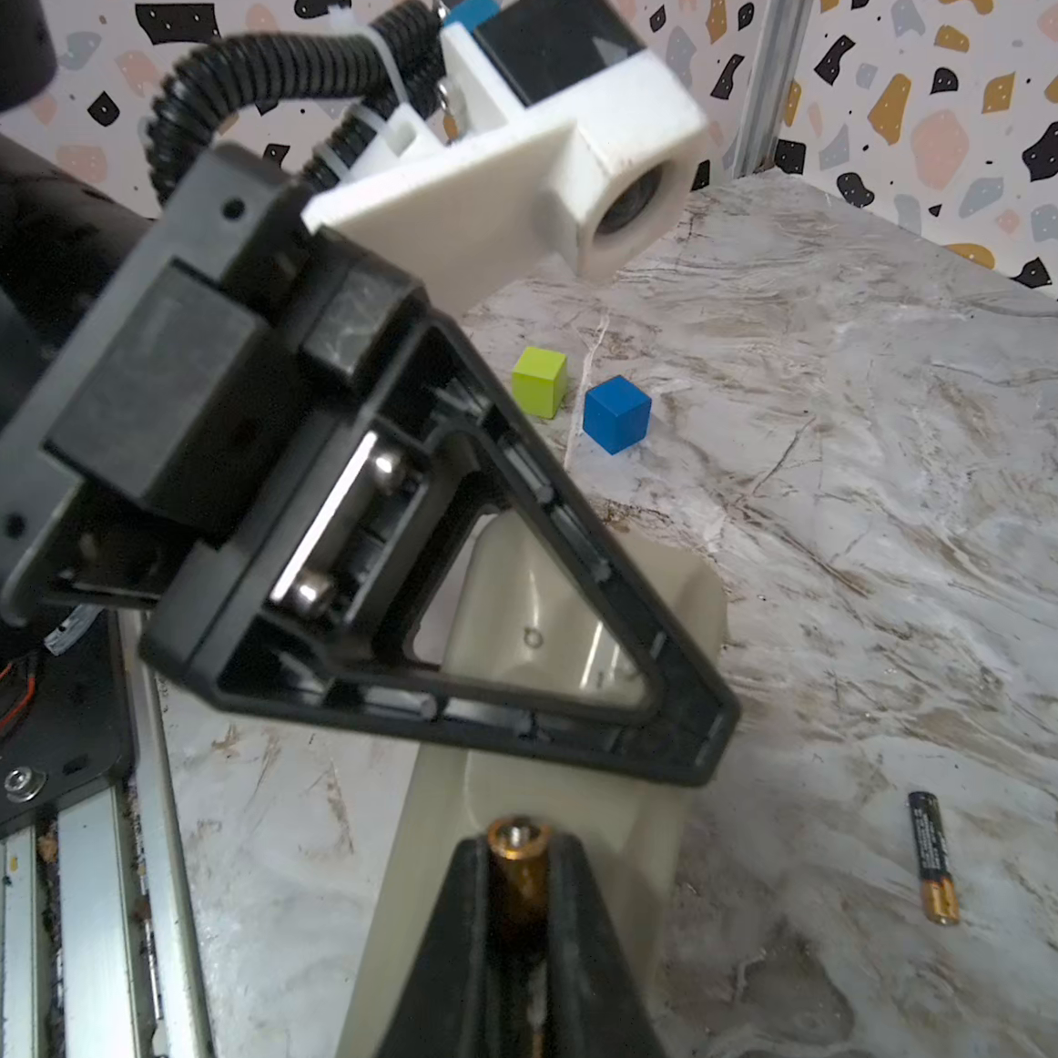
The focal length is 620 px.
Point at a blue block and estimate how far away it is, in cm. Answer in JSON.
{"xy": [619, 409], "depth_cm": 37.5}
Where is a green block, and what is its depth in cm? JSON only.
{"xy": [541, 371], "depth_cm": 40.2}
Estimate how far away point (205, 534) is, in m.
0.090
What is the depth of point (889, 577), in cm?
32.7
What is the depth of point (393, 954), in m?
0.103
